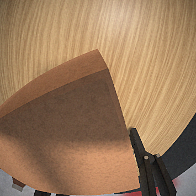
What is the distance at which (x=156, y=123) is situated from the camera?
144 millimetres

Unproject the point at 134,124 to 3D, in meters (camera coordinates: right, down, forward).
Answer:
(0.052, 0.038, 0.142)

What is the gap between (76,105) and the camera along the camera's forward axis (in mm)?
14

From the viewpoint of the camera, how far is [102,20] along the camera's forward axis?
0.081m

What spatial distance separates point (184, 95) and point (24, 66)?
217 mm

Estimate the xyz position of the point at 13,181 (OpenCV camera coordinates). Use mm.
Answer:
(-212, 202, 140)

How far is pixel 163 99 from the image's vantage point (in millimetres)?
123

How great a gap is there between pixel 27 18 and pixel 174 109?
227mm

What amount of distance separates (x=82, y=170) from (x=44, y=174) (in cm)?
1.8

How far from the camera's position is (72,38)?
8.9 cm

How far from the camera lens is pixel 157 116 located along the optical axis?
13.7 cm

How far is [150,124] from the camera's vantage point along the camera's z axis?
0.474 ft

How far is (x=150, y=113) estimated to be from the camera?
134 mm
